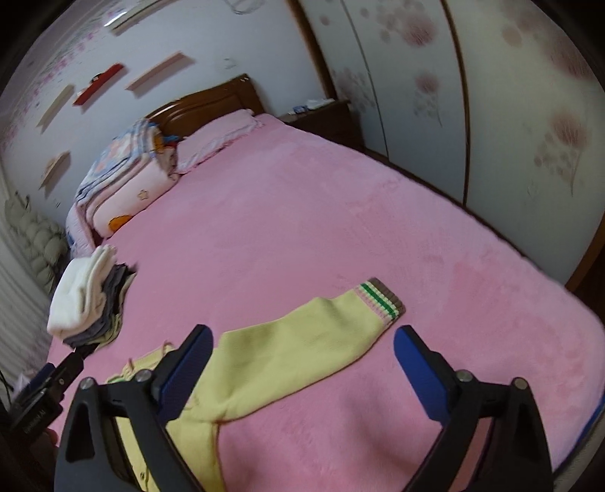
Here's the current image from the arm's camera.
Estimate how far point column 268, row 212 lies from point column 195, row 88 in the physical scene. I need it in inches. Format: JSON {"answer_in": 63.2}
how far between point column 124, row 306 and point column 329, row 407
I need it in inches. Format: JSON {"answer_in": 24.3}
How far back from the lens is point column 153, row 97? I need it in inches. Format: JSON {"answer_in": 45.8}
